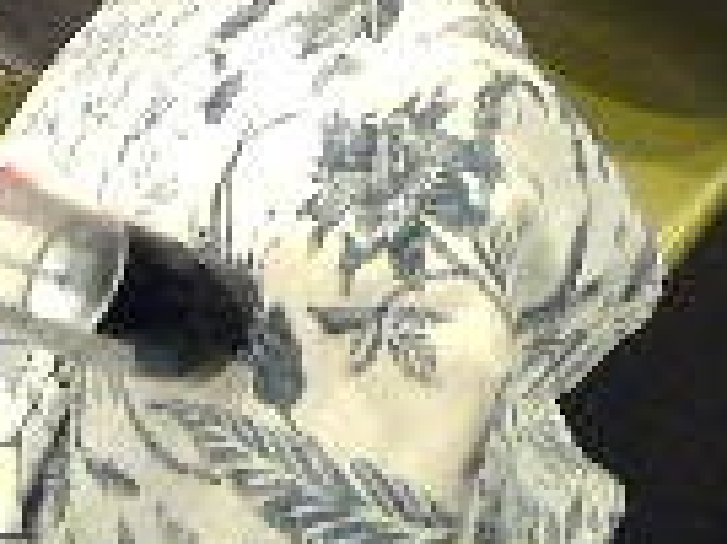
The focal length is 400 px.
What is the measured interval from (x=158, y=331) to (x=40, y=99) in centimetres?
64.5

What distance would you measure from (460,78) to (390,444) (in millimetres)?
127

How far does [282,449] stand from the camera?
0.123 meters

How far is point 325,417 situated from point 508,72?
0.143 m

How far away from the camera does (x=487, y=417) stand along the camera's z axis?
0.357 ft

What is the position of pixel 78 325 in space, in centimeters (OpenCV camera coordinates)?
(-7.3, 1.5, 8.9)

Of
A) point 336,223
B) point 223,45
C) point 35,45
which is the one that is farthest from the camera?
point 35,45

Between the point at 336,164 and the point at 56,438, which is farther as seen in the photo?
the point at 56,438

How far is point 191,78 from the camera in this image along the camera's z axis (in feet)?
0.770

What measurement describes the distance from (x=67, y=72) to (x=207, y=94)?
43.6 cm

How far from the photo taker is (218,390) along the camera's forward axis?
0.143 m

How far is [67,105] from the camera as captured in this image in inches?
14.78

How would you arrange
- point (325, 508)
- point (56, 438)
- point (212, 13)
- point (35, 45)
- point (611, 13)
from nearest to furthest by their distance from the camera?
point (325, 508) → point (56, 438) → point (212, 13) → point (611, 13) → point (35, 45)

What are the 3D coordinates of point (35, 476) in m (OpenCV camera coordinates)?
(-0.182, 0.121, 0.170)

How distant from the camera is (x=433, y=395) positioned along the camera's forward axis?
11.0 centimetres

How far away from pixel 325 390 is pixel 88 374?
0.481 ft

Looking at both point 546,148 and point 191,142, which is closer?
point 546,148

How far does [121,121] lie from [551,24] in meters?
0.509

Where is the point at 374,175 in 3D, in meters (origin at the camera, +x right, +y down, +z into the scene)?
(0.004, -0.035, 0.143)

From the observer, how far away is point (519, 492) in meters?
0.157

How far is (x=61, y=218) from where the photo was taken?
85 millimetres

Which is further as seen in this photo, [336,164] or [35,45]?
[35,45]

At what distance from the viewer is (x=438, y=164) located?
0.133 m
